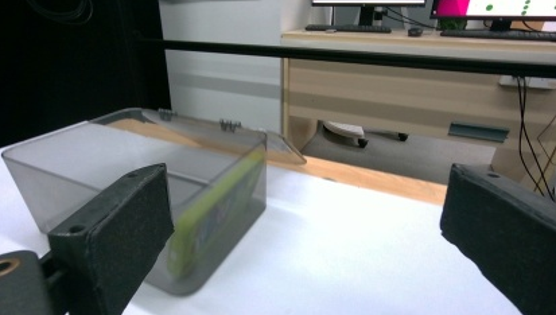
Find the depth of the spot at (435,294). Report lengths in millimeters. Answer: about 258 millimeters
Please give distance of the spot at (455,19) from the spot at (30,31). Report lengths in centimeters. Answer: about 190.7 centimeters
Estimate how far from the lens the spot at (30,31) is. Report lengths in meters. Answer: about 1.200 meters
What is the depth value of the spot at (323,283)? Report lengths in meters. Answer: about 0.271 meters
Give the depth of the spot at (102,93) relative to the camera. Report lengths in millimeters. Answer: about 1520 millimeters
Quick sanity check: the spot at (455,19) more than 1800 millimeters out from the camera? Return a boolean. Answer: false
